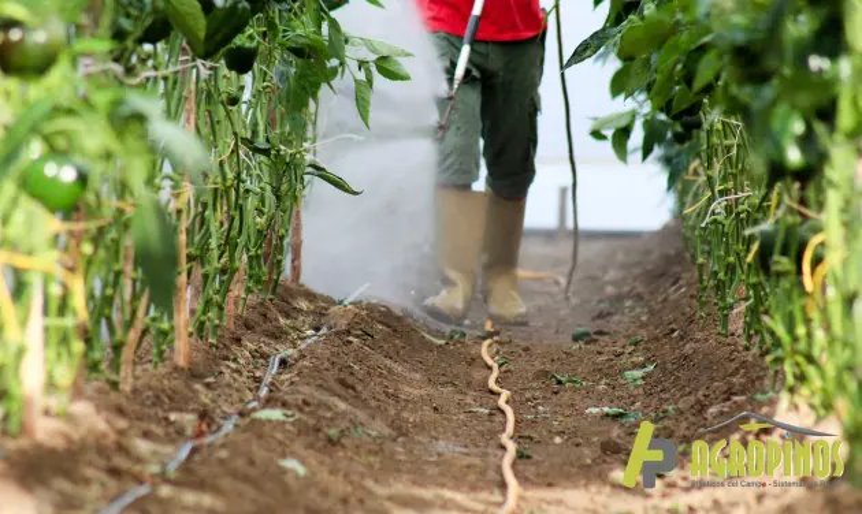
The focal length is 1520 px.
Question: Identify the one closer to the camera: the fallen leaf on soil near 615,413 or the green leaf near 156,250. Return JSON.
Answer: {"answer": "green leaf"}

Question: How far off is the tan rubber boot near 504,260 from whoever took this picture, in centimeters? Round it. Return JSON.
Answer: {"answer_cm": 445}

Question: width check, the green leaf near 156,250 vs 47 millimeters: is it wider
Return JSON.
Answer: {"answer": true}

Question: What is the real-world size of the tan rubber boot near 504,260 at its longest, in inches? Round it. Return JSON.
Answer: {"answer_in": 14}

